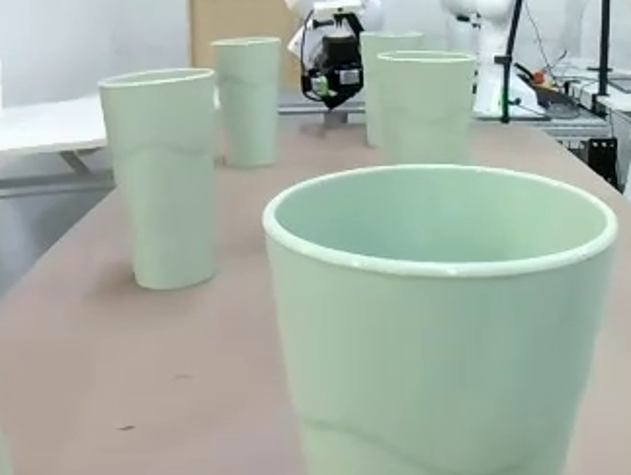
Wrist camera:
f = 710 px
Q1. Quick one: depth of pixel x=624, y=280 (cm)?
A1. Approximately 52.5 cm.

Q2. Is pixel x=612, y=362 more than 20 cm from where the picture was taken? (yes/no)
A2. yes

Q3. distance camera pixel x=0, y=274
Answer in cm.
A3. 223.3 cm.

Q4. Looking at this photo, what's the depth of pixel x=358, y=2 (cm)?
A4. Its depth is about 115.6 cm.

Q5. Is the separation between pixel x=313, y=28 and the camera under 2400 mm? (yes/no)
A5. yes

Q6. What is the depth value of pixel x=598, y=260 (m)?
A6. That's 0.144 m.

